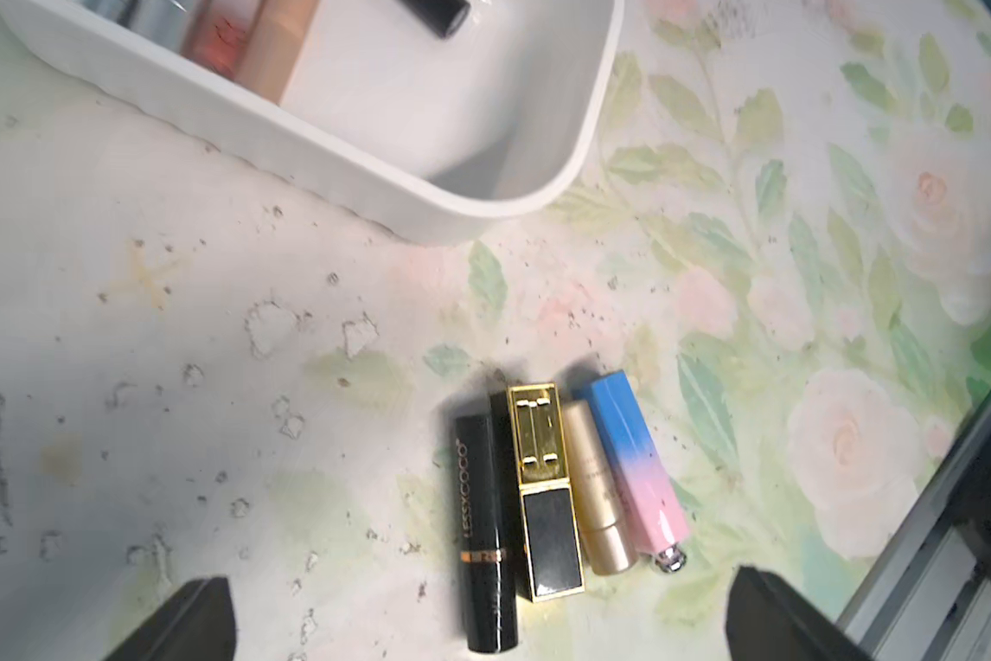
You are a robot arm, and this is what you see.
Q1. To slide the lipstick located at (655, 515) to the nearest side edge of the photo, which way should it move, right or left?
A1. right

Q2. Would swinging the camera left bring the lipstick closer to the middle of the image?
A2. no

